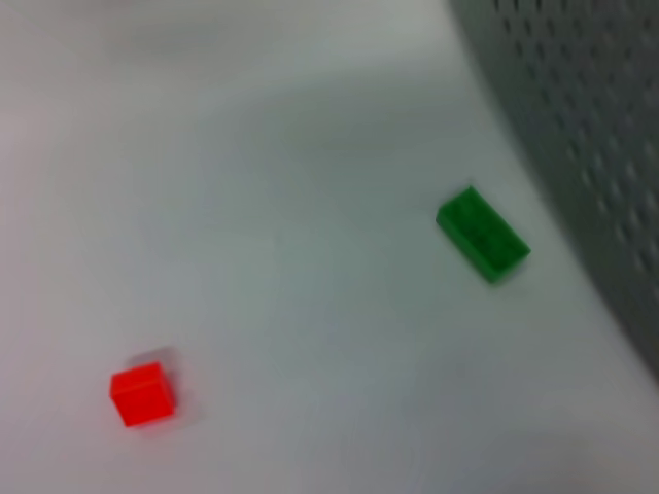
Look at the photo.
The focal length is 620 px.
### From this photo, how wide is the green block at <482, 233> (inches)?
~0.7 inches

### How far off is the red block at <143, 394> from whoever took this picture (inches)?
~7.8 inches

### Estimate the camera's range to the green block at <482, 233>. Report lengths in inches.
~8.7 inches

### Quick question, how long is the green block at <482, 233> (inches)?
~1.3 inches

